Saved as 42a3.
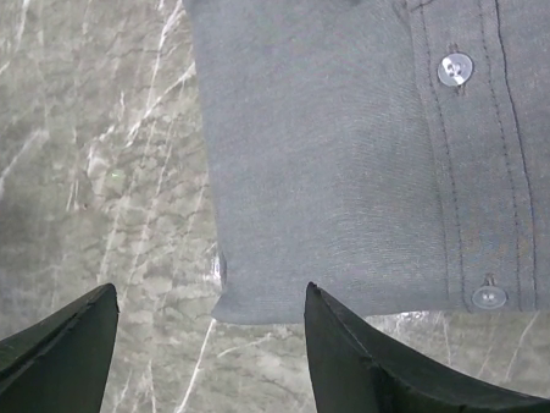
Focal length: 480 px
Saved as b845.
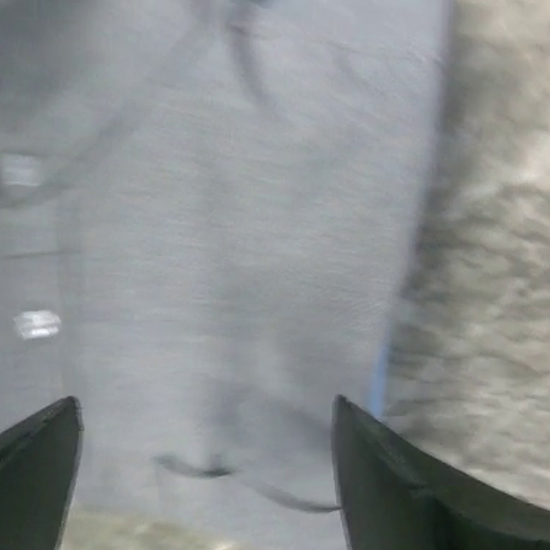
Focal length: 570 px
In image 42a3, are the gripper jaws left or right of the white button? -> Left
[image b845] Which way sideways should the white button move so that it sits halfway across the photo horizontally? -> Right
